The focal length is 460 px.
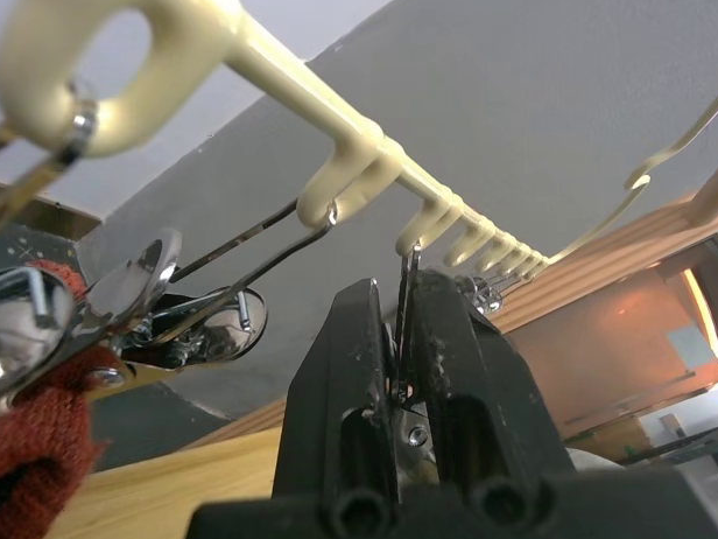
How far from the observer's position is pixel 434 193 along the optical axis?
11.3 centimetres

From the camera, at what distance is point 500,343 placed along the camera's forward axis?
2.97 inches

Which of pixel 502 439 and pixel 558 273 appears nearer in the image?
pixel 502 439

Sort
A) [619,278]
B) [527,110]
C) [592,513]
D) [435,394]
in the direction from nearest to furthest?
[592,513]
[435,394]
[619,278]
[527,110]

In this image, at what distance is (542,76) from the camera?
68.4cm

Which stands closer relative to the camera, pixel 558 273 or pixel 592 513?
pixel 592 513

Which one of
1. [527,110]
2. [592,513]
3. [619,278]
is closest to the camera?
[592,513]

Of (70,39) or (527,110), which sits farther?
(527,110)

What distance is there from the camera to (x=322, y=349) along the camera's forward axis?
78 millimetres

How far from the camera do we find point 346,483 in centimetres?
6.0

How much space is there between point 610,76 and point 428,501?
74.0cm

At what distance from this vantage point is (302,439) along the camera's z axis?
65mm

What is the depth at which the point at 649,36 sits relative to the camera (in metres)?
0.62

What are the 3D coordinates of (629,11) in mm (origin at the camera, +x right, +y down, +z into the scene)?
(383, -364, 640)

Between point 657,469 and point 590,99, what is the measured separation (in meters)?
0.71

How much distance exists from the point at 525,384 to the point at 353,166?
51 millimetres

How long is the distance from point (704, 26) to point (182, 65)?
76.6 centimetres

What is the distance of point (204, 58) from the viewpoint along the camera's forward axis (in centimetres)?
6.3

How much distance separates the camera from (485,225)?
0.581 feet

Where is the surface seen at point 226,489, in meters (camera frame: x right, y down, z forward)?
(-0.098, 0.164, 0.347)

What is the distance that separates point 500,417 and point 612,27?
2.554 feet

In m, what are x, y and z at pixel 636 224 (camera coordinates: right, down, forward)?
(0.281, -0.045, 0.461)
